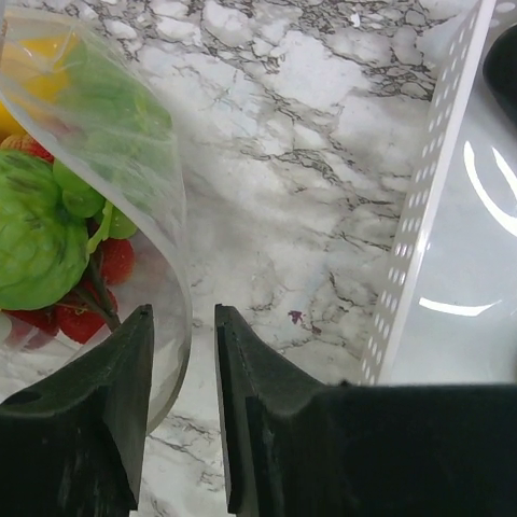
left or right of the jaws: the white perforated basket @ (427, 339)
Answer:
Right for the white perforated basket @ (427, 339).
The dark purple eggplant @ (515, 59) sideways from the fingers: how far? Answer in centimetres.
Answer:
Best guess: 16.7 centimetres to the right.
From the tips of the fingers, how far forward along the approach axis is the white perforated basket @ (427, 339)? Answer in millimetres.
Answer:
Still 54 millimetres.
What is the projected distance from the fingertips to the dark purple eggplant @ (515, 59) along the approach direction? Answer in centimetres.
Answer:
Approximately 13.6 centimetres.
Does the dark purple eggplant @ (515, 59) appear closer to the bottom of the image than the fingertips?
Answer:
No.
